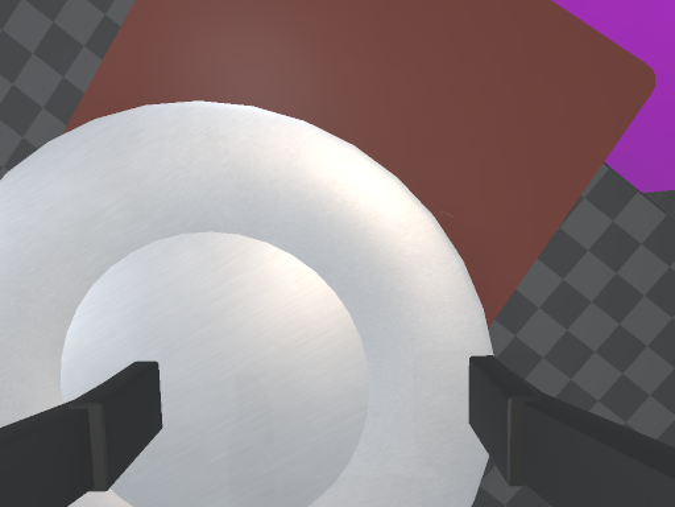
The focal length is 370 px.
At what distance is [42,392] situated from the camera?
0.601 feet

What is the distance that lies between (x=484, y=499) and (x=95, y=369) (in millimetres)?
207

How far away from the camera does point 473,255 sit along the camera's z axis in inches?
7.02

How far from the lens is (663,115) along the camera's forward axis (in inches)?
21.33

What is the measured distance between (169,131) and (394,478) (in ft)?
0.627

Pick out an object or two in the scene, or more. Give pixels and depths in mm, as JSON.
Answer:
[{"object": "plate", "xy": [243, 310], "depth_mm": 179}]

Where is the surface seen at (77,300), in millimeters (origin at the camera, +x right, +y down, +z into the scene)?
(-127, 23, 180)

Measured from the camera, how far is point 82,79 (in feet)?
0.580

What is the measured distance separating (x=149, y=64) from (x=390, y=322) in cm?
16.6

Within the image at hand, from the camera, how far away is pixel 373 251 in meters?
0.168

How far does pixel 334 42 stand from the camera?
0.562 ft

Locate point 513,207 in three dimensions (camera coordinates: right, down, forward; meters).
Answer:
(0.083, -0.022, 0.176)

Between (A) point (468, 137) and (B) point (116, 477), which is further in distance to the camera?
(A) point (468, 137)

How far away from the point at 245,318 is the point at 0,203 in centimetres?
12.0

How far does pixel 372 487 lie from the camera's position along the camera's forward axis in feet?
0.594

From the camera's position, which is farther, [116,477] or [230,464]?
[230,464]

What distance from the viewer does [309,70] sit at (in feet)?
0.567
